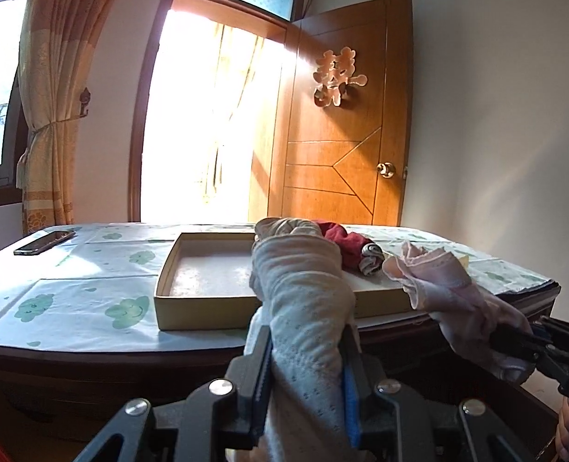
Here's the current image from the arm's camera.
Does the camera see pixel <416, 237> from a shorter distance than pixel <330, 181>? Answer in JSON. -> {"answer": true}
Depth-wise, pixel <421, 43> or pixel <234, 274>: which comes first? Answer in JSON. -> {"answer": "pixel <234, 274>"}
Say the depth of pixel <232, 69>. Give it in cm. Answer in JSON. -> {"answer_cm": 273.7}
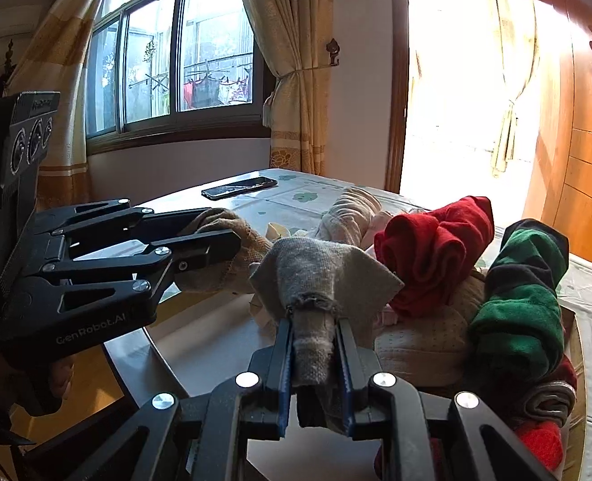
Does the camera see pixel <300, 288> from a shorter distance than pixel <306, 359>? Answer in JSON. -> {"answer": false}
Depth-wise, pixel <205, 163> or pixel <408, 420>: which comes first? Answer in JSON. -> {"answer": "pixel <408, 420>"}
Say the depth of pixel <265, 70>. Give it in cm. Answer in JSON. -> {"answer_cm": 109.9}
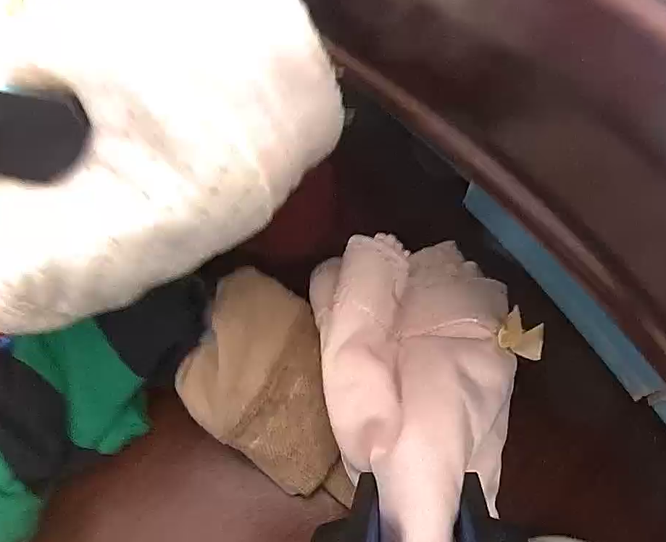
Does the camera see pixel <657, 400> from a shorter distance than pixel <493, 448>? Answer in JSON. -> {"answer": false}
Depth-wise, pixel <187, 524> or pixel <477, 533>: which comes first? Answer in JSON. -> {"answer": "pixel <477, 533>"}
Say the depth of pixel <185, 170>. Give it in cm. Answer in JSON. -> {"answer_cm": 7.6}
